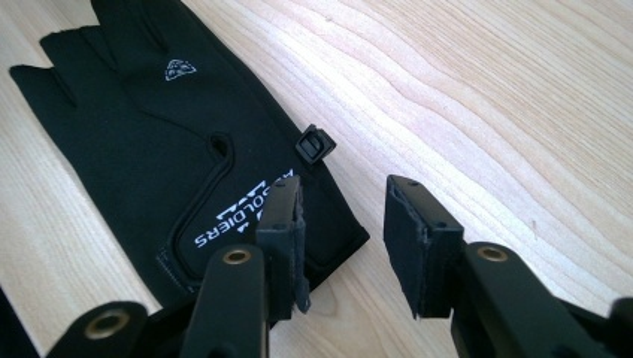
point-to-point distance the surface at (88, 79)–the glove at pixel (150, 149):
5.7 cm
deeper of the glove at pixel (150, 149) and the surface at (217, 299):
the glove at pixel (150, 149)
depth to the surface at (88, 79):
17.0 cm
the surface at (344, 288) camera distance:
15.7 cm
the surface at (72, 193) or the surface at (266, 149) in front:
the surface at (266, 149)
